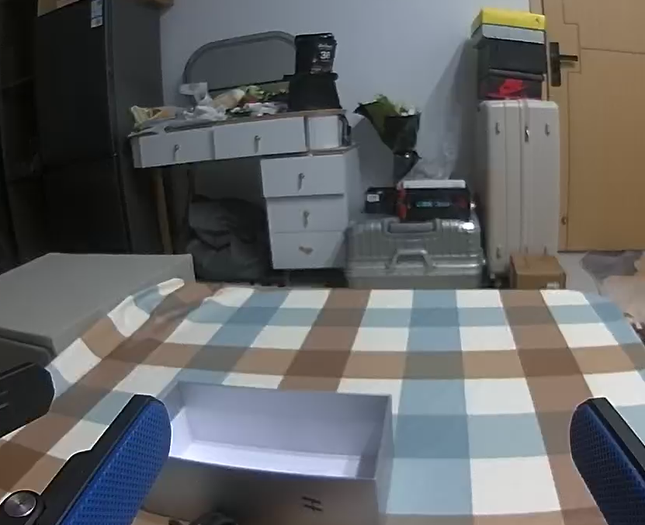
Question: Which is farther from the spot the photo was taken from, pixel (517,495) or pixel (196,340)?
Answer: Pixel (196,340).

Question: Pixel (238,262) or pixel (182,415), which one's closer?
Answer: Pixel (182,415).

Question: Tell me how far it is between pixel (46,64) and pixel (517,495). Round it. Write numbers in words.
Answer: Two hundred forty-nine centimetres.

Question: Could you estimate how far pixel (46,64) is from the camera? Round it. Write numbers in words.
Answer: One hundred ninety-two centimetres.

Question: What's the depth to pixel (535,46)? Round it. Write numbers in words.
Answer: One hundred fifty-eight centimetres.

